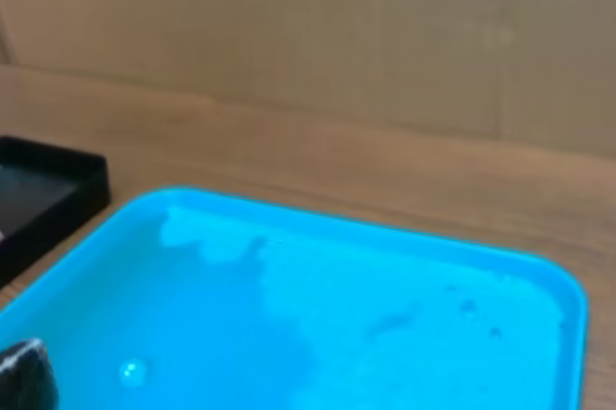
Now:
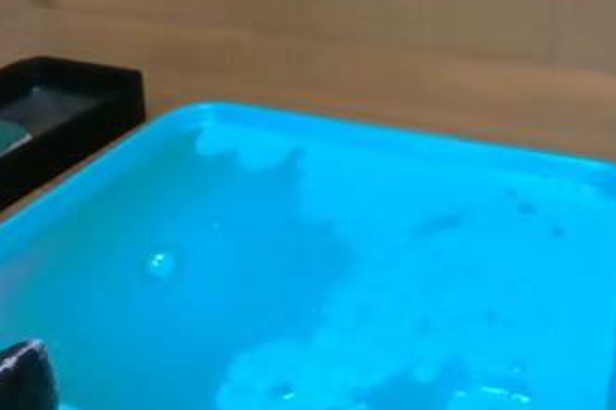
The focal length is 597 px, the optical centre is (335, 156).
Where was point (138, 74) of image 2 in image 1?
[102, 159]
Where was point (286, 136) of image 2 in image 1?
[248, 224]
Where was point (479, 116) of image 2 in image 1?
[427, 199]
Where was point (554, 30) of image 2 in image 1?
[495, 109]
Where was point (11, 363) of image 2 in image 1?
on the gripper
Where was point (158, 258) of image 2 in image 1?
[130, 368]
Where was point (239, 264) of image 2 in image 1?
[207, 371]
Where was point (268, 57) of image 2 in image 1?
[228, 130]
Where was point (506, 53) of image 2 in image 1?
[453, 128]
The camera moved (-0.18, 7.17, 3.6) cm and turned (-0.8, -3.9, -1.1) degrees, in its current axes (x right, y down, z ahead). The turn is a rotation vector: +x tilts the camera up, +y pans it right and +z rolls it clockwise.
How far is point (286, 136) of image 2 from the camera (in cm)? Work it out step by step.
In image 1: (248, 224)
Lens distortion: small
With the camera's turn undone = (248, 224) rotated by (0.8, 3.9, 1.1) degrees = (288, 214)
Disparity in y = 214 - 136 = 78 px
Pixels from centre = 214 - 156 = 58 px
Depth = (focal length · move down - pixels from centre · move ahead) / disparity = (597 · 7.17 - 58 · 3.6) / 78 = (4280.49 - 208.8) / 78 = 4071.69 / 78 = 52.2 cm
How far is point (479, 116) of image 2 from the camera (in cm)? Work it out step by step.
In image 1: (427, 199)
Lens distortion: small
With the camera's turn undone = (427, 199) rotated by (0.8, 3.9, 1.1) degrees = (468, 193)
Disparity in y = 193 - 116 = 77 px
Pixels from centre = 193 - 156 = 37 px
Depth = (focal length · move down - pixels from centre · move ahead) / disparity = (597 · 7.17 - 37 · 3.6) / 77 = (4280.49 - 133.2) / 77 = 4147.29 / 77 = 53.9 cm
